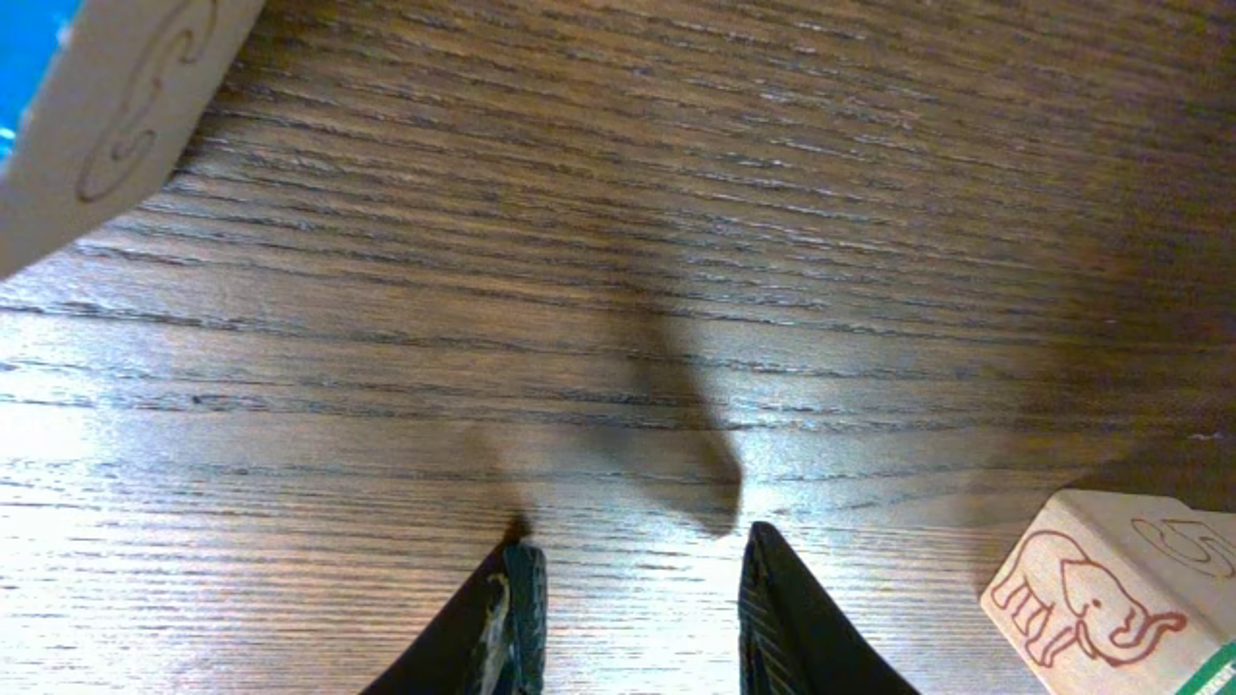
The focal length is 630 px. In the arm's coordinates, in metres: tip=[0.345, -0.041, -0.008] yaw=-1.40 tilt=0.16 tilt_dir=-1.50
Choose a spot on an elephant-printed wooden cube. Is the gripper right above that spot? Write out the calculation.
Elephant-printed wooden cube: at (1109, 595)
Spot straight below the gripper: (608, 549)
Error right in the image ≈ 0.079 m
Error up in the image ≈ -0.007 m
Image right, in the arm's axes = (cos(yaw), sin(yaw)) = (cos(-1.40), sin(-1.40)) = (0.170, -0.985)
Image up, in the arm's axes = (-sin(yaw), cos(yaw)) = (0.985, 0.170)
Move = error right × image right + error up × image up = 0.079 × (0.170, -0.985) + (-0.007) × (0.985, 0.170) = (0.007, -0.079) m
New position = tip + move = (0.345, -0.041) + (0.007, -0.079) = (0.352, -0.120) m
Distance to move = √(0.007² + (-0.079)²) = 0.079 m
Lined up (within 0.02 m)? 0.079 ≥ 0.02, so no
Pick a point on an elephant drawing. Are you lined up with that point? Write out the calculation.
Elephant drawing: at (1070, 607)
Spot straight below the gripper: (608, 549)
Error right in the image ≈ 0.078 m
Error up in the image ≈ -0.013 m
Image right, in the arm's axes = (cos(yaw), sin(yaw)) = (cos(-1.40), sin(-1.40)) = (0.170, -0.985)
Image up, in the arm's axes = (-sin(yaw), cos(yaw)) = (0.985, 0.170)
Move = error right × image right + error up × image up = 0.078 × (0.170, -0.985) + (-0.013) × (0.985, 0.170) = (0.000, -0.079) m
New position = tip + move = (0.345, -0.041) + (0.000, -0.079) = (0.345, -0.120) m
Distance to move = √(0.000² + (-0.079)²) = 0.079 m
Lined up (within 0.02 m)? 0.079 ≥ 0.02, so no
